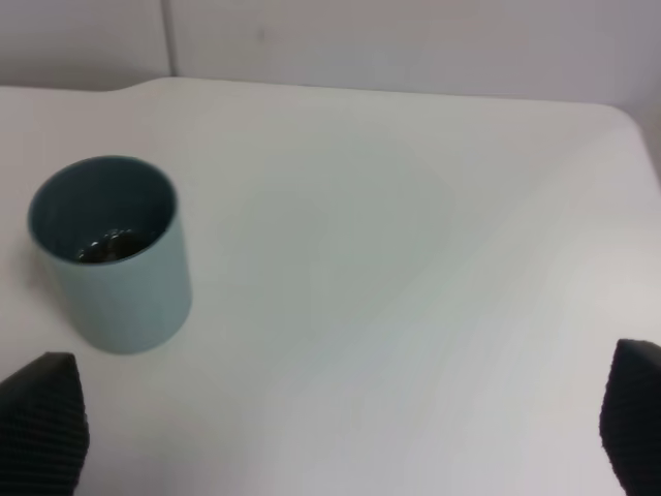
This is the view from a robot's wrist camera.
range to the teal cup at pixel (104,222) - 34.8 cm.
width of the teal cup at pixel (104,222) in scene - 6.8 cm.
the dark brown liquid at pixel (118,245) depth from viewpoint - 36.3 cm.
